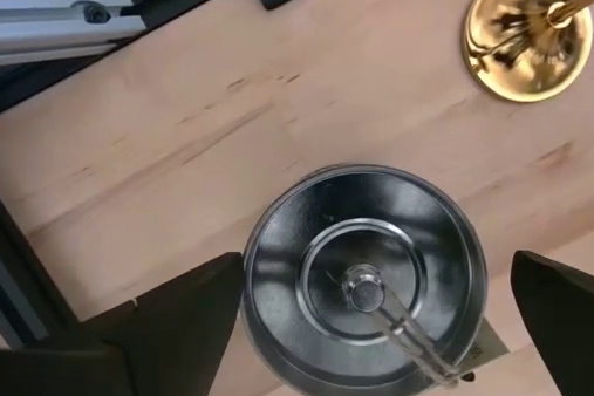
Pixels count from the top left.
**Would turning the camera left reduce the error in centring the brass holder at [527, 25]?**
no

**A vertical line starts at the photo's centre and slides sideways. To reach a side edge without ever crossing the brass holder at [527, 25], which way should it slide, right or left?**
left

